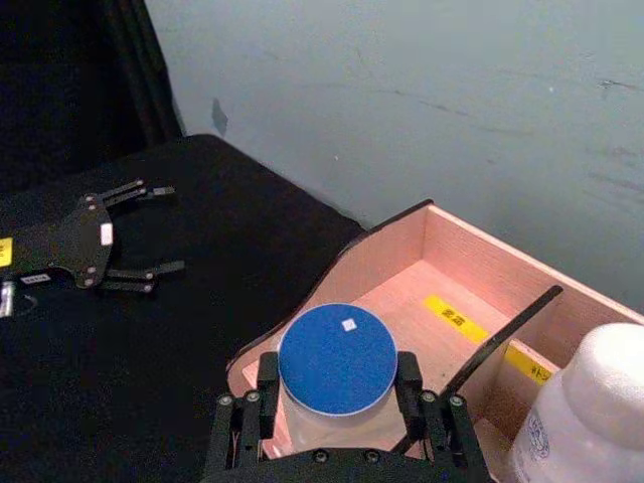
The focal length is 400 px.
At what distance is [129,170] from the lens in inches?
27.67

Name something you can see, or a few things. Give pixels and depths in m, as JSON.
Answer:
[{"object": "blue-capped jar", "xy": [337, 358], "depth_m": 0.152}]

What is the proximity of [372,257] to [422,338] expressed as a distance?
0.219 feet

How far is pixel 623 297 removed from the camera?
0.30 metres

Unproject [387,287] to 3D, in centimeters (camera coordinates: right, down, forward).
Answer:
(5.4, 3.6, 31.2)

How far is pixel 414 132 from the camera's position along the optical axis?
384 millimetres

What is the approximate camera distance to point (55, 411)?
34.2 cm

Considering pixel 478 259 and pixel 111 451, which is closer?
pixel 478 259

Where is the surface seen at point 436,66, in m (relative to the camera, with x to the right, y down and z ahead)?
(0.098, -0.147, 0.331)

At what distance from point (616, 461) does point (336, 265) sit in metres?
0.17

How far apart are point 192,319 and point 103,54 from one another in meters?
0.64

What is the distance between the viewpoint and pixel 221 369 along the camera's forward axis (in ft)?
1.19

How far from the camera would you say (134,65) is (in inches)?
31.12

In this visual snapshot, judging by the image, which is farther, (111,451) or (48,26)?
(48,26)

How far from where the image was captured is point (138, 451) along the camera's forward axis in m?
0.31

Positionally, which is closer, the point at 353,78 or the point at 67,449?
the point at 67,449

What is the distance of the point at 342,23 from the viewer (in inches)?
15.40
